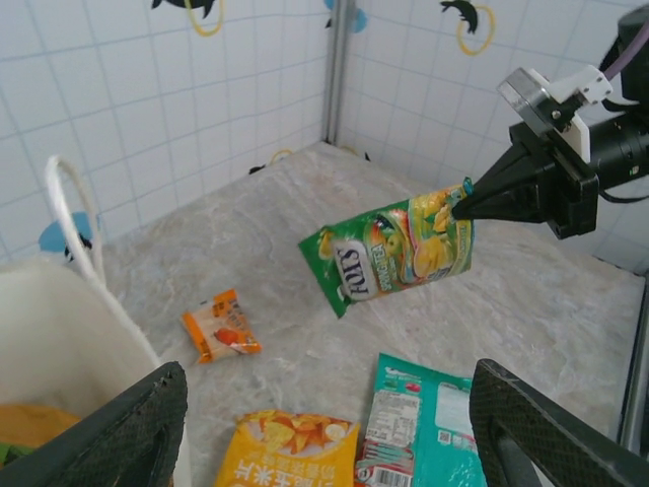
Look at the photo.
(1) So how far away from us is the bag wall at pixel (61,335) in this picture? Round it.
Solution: I'd estimate 0.26 m.
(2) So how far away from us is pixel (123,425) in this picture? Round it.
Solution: I'd estimate 0.07 m.
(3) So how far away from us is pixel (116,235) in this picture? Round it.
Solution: I'd estimate 0.67 m.
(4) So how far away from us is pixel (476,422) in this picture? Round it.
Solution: I'd estimate 0.09 m.
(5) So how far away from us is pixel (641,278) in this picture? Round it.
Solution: I'd estimate 0.67 m.
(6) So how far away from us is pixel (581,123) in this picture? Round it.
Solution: I'd estimate 0.29 m.
